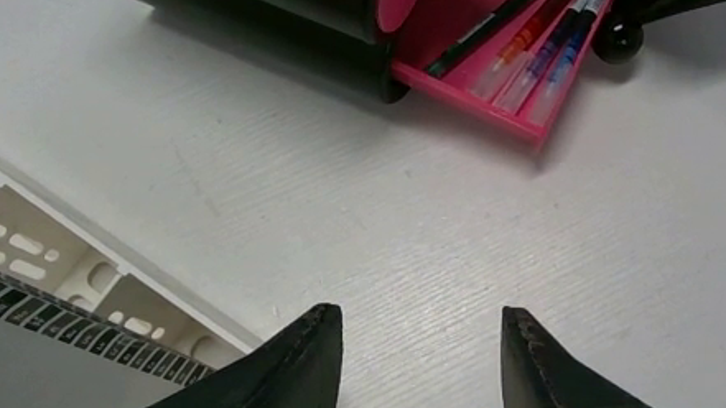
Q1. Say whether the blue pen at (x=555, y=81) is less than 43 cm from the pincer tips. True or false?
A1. true

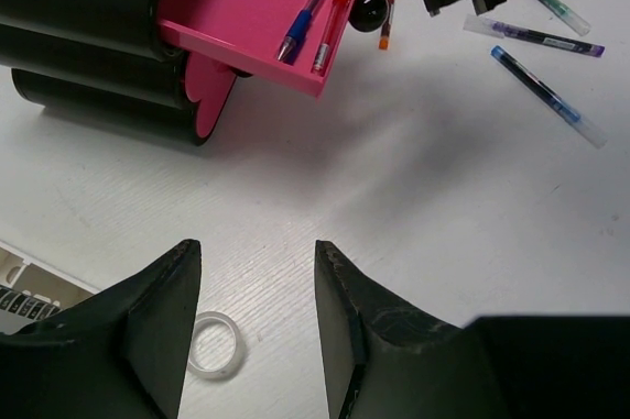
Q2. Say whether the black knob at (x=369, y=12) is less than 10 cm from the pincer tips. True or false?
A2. false

